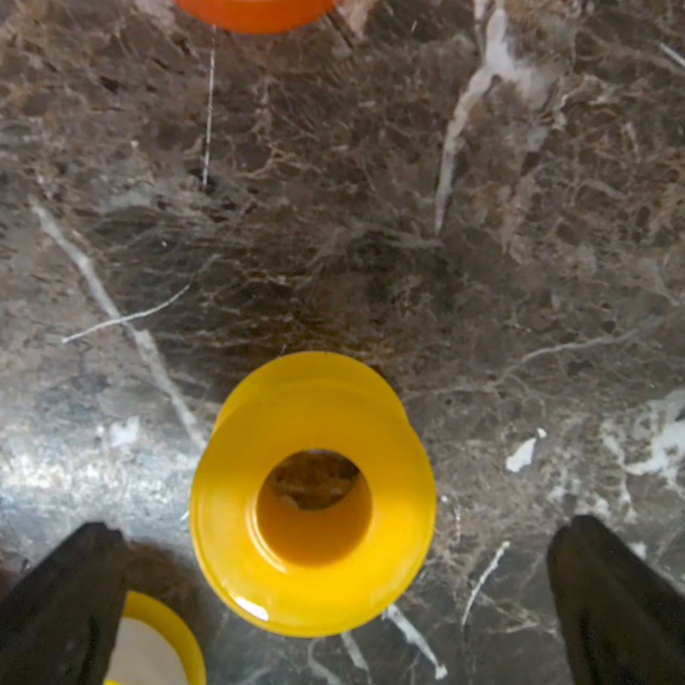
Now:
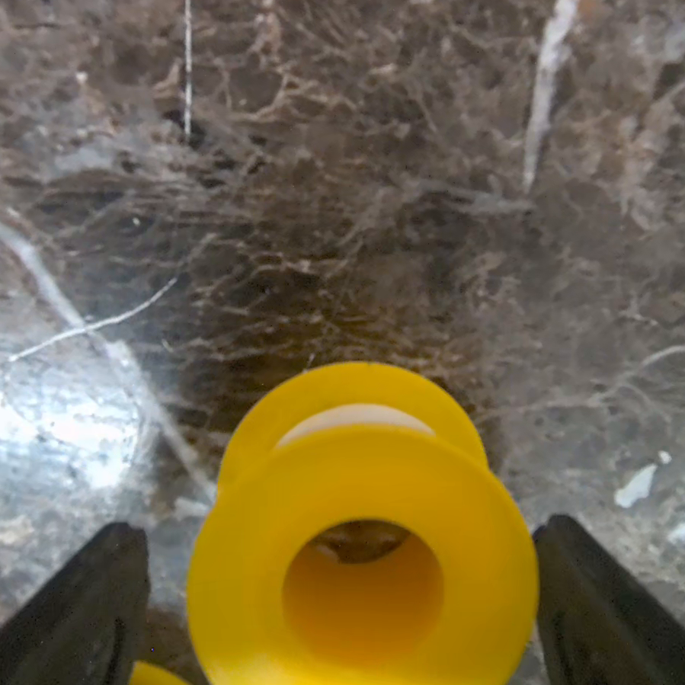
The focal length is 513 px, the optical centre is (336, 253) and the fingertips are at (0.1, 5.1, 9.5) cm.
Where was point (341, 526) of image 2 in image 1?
[301, 470]
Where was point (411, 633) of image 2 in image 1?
[348, 544]
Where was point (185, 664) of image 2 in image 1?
[173, 595]
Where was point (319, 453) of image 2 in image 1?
[287, 399]
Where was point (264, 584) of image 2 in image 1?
[245, 496]
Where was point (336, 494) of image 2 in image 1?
[296, 433]
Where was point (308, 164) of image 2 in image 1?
[287, 209]
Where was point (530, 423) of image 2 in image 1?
[442, 402]
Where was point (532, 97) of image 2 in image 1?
[439, 170]
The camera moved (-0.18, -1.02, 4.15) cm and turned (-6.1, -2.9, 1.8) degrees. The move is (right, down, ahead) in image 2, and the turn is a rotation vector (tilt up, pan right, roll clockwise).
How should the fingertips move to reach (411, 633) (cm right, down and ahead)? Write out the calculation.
Same point in image 1: (348, 544)
Lens distortion: small
Without the rotation = (348, 544) rotated by (6.1, 2.9, -1.8) degrees = (381, 475)
Shift in y = 475 - 633 = -158 px
Pixels from centre = 475 - 253 = 222 px
Depth = (focal length * move down - pixels from centre * move ahead) / shift = (513 * (-1.02) - 222 * 4.15) / (-158) = (-523.26 - 921.3) / (-158) = -1444.56 / (-158) = 9.1 cm
Right of the camera ~ 1.3 cm
Down from the camera ~ 6.3 cm
From the fingertips = (right, down, depth) - fingertips = (1.3, 6.3, 9.1) - (0.1, 5.1, 9.5) = (1.2, 1.2, -0.4) cm
Would closing now pinch that exact spot? yes
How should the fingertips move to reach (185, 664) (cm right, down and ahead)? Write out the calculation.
Same point in image 1: (173, 595)
Lens distortion: small
Without the rotation = (173, 595) rotated by (6.1, 2.9, -1.8) degrees = (219, 521)
Shift in y = 521 - 664 = -143 px
Pixels from centre = 521 - 253 = 268 px
Depth = (focal length * move down - pixels from centre * move ahead) / shift = (513 * (-1.02) - 268 * 4.15) / (-143) = (-523.26 - 1112.2) / (-143) = -1635.46 / (-143) = 11.4 cm
Right of the camera ~ -3.4 cm
Down from the camera ~ 8.5 cm
From the fingertips = (right, down, depth) - fingertips = (-3.4, 8.5, 11.4) - (0.1, 5.1, 9.5) = (-3.5, 3.4, 1.9) cm
Would closing now pinch that exact spot? no
